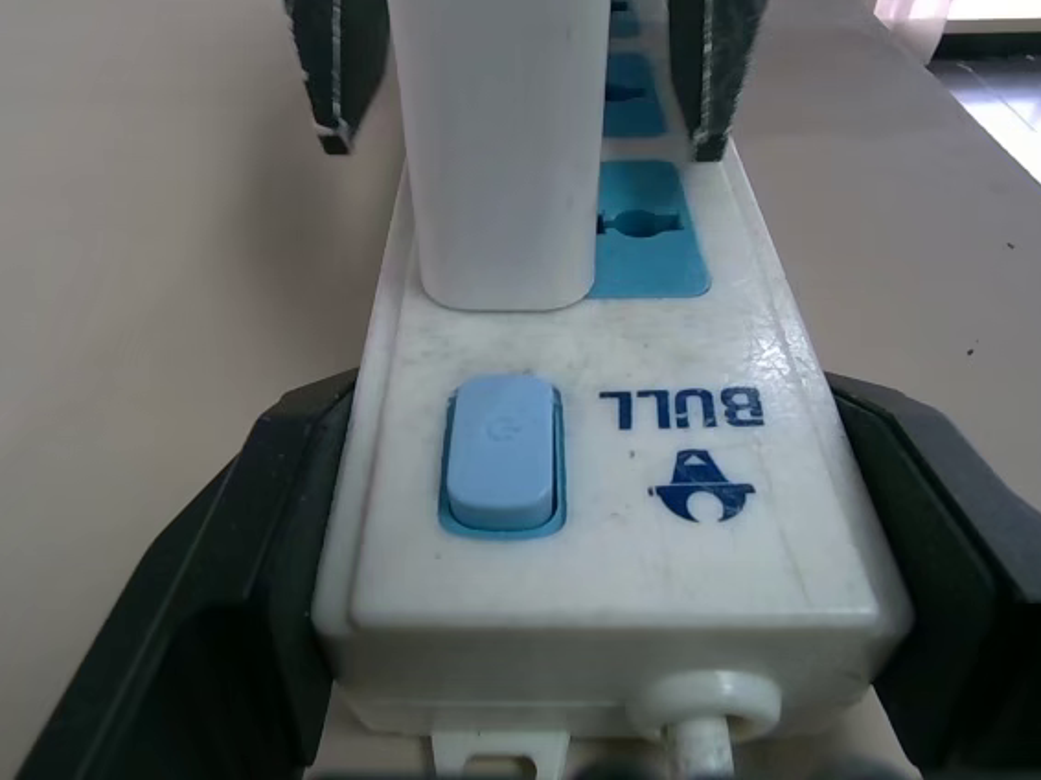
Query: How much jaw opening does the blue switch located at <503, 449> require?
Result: 0.5 inches.
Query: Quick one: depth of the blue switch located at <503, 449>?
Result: 3.0 inches.
